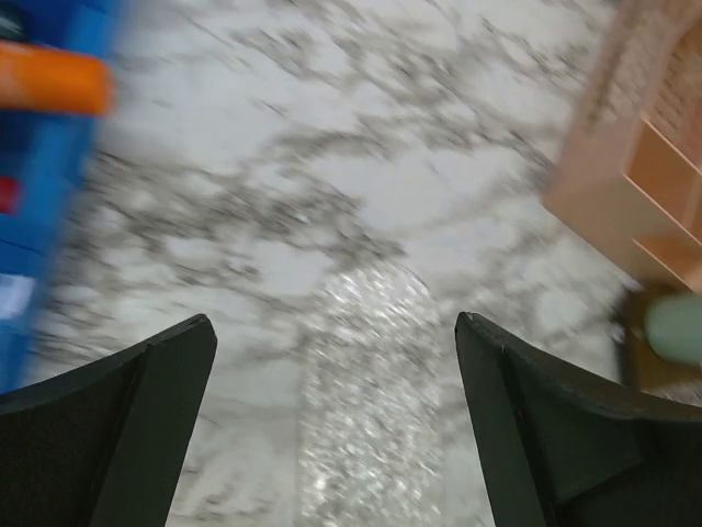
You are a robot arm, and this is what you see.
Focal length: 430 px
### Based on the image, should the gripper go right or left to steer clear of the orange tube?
right

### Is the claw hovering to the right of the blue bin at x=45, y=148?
yep

